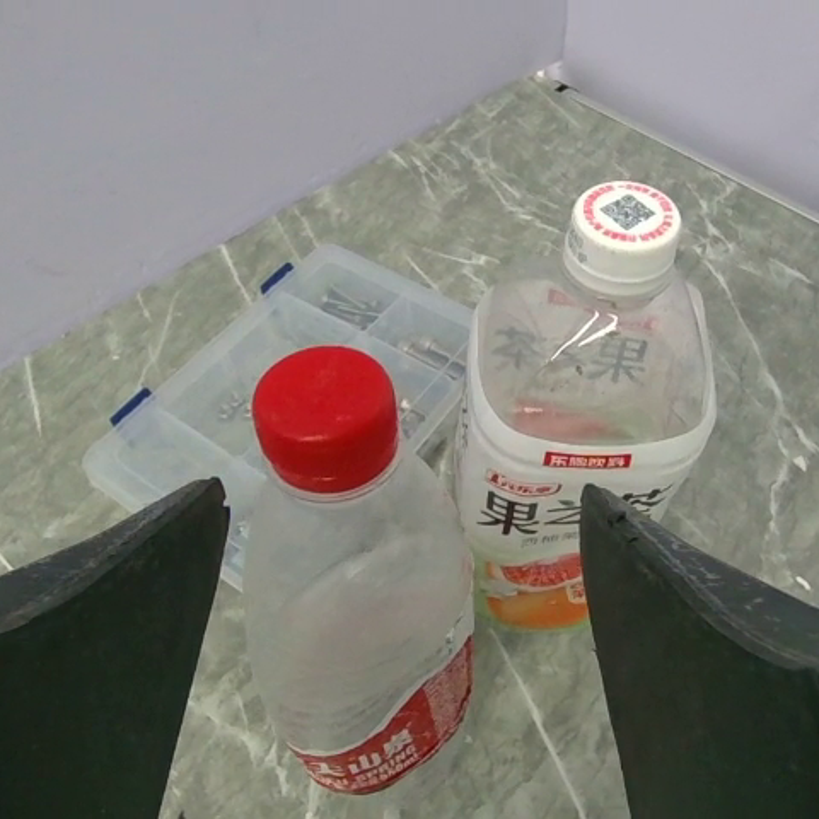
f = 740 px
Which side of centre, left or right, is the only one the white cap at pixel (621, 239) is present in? right
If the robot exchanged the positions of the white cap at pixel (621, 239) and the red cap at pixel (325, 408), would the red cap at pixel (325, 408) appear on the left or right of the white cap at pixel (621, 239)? right
